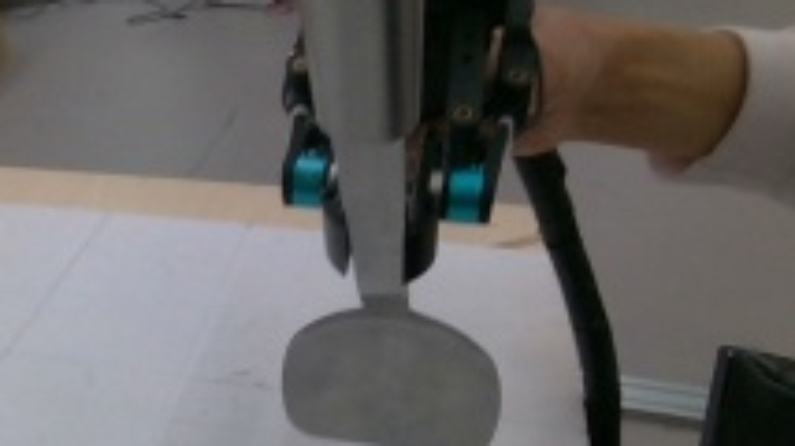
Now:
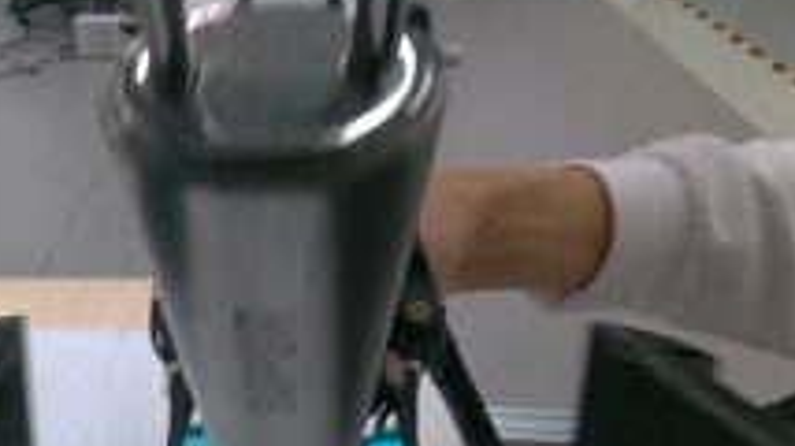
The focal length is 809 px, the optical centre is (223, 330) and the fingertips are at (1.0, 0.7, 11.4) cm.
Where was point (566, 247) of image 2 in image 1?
[693, 105]
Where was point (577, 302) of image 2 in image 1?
[699, 171]
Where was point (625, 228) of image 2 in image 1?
[760, 94]
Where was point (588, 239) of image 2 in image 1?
[718, 100]
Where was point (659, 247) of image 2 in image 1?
[794, 117]
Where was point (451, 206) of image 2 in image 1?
[579, 37]
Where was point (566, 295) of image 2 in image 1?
[688, 162]
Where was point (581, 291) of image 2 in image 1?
[704, 157]
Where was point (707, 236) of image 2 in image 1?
out of view
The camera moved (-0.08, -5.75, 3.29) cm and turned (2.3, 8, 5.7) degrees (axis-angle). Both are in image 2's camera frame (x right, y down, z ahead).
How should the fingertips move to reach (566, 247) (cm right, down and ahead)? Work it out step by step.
Same point in image 1: (693, 105)
Lens distortion: small
Corrected for the turn = (693, 105) rotated by (-2.3, -8, -5.7) degrees = (528, 116)
Disparity in y = 116 - 247 = -131 px
Pixels from centre = 116 - 330 = -214 px
Depth = (focal length · move down - pixels from centre · move ahead) / disparity = (809 · (-5.75) - (-214) · 3.29) / (-131) = (-4651.75 - (-704.06)) / (-131) = -3947.69 / (-131) = 30.1 cm
Right of the camera = (x - centre x) · depth / focal length = (566 - 223) · 30.1 / 809 = 12.8 cm
Down from the camera = (y - centre y) · depth / focal length = (247 - 330) · 30.1 / 809 = -3.1 cm
Offset = (right, down, depth) - fingertips = (12.8, -3.1, 30.1) - (1.0, 0.7, 11.4) = (11.8, -3.8, 18.7) cm
Is that point where the fingertips would close? no
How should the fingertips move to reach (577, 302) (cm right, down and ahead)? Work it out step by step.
Same point in image 1: (699, 171)
Lens distortion: small
Corrected for the turn = (699, 171) rotated by (-2.3, -8, -5.7) degrees = (540, 176)
Disparity in y = 176 - 302 = -126 px
Pixels from centre = 176 - 330 = -154 px
Depth = (focal length · move down - pixels from centre · move ahead) / disparity = (809 · (-5.75) - (-154) · 3.29) / (-126) = (-4651.75 - (-506.66)) / (-126) = -4145.09 / (-126) = 32.9 cm
Right of the camera = (x - centre x) · depth / focal length = (577 - 223) · 32.9 / 809 = 14.4 cm
Down from the camera = (y - centre y) · depth / focal length = (302 - 330) · 32.9 / 809 = -1.1 cm
Offset = (right, down, depth) - fingertips = (14.4, -1.1, 32.9) - (1.0, 0.7, 11.4) = (13.4, -1.8, 21.5) cm
Is that point where the fingertips would close? no
